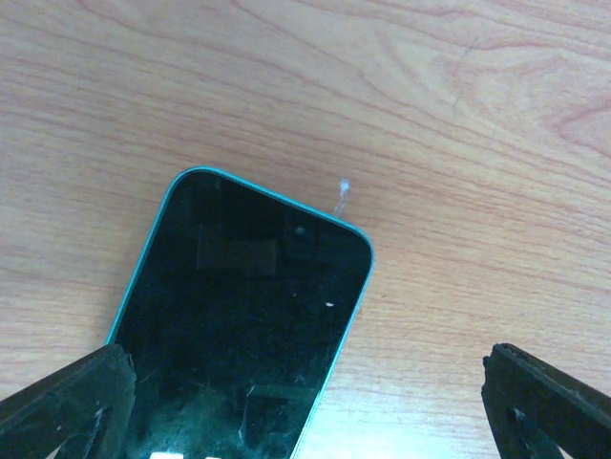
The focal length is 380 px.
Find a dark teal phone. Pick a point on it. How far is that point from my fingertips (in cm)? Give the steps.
Where the fingertips would meet: pixel (307, 367), depth ~ 9.5 cm
Dark teal phone: pixel (236, 315), depth ~ 12.0 cm
Ahead = object depth - fingertip depth = 12.0 - 9.5 = 2.5 cm
Right of the fingertips ~ -2.3 cm
Down from the fingertips ~ -0.8 cm
Total distance = sqrt(ahead**2 + right**2 + down**2) = sqrt(2.5**2 + (-2.3)**2 + (-0.8)**2) = 3.5 cm
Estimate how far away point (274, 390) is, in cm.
12.5
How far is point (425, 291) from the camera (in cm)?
14.2
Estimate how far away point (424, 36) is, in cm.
13.7
